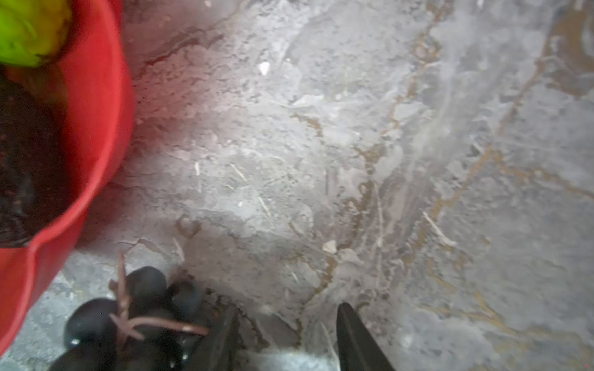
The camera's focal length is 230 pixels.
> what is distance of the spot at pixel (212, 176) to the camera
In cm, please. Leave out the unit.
11.7
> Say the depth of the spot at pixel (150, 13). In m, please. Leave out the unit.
0.123
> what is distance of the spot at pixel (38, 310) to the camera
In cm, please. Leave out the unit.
13.9
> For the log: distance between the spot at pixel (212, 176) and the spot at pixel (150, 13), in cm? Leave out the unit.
9.4
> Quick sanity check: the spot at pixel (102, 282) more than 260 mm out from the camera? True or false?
False
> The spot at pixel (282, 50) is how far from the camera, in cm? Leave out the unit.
11.0
